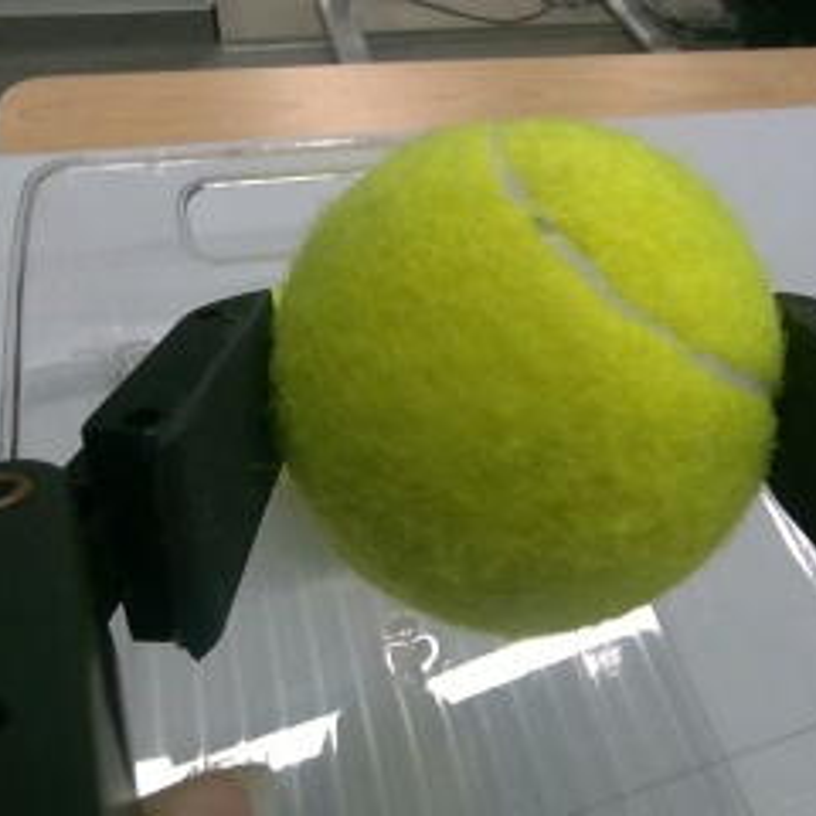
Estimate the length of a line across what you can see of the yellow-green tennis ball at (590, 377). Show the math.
Physical span ≈ 6.6 cm
Edges: (273, 377), (780, 377)
Apparent span = 780 − 273 = 507 px
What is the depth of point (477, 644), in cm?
21.2
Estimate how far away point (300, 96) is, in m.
0.408
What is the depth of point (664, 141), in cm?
39.1
